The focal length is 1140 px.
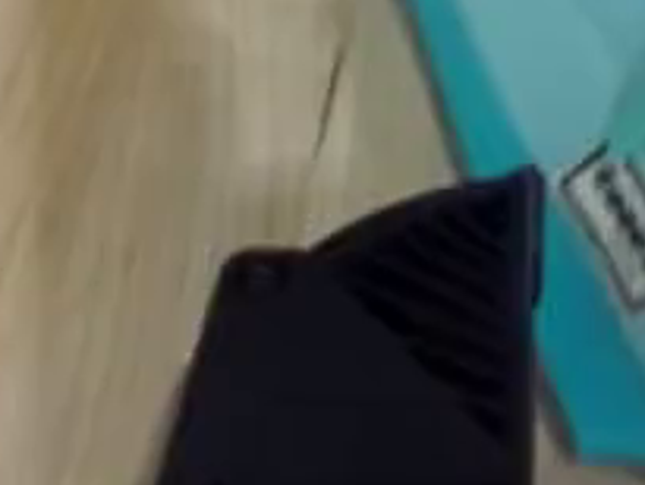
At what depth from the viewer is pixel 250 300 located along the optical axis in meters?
0.16

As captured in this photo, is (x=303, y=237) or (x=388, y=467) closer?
(x=388, y=467)

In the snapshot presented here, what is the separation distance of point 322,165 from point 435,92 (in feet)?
0.11

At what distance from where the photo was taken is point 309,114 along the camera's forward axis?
0.886 feet

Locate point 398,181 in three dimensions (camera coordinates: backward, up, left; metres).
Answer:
(-0.266, 0.014, -0.017)

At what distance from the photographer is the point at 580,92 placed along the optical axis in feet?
0.77

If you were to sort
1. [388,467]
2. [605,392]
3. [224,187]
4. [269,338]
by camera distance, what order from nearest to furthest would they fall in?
[388,467]
[269,338]
[605,392]
[224,187]

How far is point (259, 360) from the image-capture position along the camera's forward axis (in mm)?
147

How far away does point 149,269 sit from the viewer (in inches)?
9.97

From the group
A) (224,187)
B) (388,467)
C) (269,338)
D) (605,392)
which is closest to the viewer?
(388,467)

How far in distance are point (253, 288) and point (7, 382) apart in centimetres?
10.0

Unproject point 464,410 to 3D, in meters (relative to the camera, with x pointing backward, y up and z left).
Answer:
(-0.136, -0.020, -0.017)

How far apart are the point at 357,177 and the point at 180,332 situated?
2.02 inches

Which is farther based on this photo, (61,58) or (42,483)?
(61,58)

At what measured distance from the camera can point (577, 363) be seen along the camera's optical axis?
0.783ft

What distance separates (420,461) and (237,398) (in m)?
0.03

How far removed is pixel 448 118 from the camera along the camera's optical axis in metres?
0.27

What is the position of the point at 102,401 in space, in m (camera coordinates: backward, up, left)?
(-0.243, -0.031, 0.042)

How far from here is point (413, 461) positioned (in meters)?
0.13

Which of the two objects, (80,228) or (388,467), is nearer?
(388,467)

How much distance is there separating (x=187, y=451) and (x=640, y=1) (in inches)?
5.36

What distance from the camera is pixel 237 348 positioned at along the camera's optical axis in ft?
0.49

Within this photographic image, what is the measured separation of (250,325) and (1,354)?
10.6cm
